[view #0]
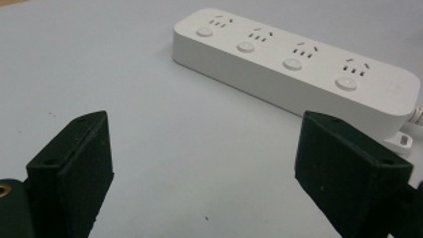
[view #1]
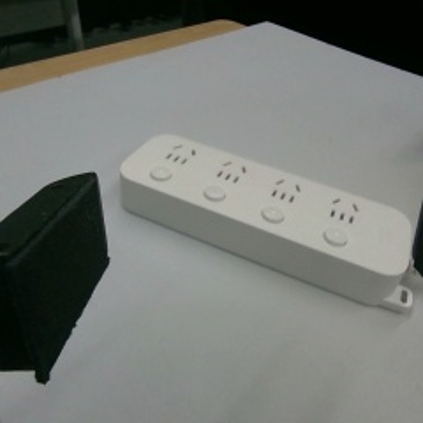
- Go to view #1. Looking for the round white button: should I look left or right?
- right
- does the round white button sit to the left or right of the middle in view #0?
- right
